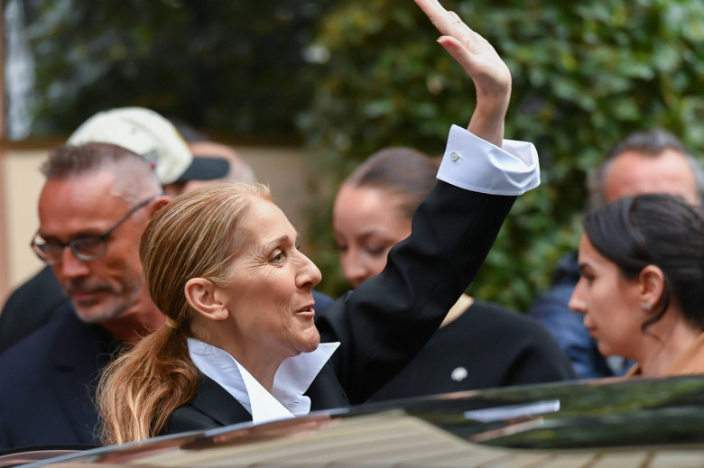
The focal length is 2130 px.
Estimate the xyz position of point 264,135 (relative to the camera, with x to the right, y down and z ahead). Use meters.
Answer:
(-0.57, -0.64, 13.91)

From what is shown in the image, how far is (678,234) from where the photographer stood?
5961 millimetres

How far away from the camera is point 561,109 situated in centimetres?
1144

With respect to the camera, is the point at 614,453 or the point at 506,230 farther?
the point at 506,230

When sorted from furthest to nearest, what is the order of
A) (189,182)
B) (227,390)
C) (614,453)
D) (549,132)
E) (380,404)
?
1. (549,132)
2. (189,182)
3. (227,390)
4. (380,404)
5. (614,453)

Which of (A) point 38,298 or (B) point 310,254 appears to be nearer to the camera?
(A) point 38,298

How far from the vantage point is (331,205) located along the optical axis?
1282cm

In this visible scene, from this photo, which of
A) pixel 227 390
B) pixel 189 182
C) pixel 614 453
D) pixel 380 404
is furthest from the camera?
pixel 189 182

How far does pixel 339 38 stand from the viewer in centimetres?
1194

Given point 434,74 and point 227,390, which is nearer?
point 227,390

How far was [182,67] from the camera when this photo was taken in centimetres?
1335

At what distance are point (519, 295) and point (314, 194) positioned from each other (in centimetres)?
259

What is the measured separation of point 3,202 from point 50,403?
6.62m

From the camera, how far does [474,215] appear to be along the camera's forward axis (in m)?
4.54

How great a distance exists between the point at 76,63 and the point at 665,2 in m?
3.76

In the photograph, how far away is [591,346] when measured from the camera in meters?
7.53

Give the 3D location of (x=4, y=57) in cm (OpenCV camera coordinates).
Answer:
(-205, -104, 1257)

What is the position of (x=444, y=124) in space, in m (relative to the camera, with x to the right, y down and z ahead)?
(0.50, -0.59, 11.45)

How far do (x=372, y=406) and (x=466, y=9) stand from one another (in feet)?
27.3

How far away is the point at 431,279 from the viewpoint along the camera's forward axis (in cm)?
459

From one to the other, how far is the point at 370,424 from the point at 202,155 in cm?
575

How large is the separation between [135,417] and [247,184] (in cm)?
72

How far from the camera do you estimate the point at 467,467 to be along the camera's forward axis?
2.44 meters
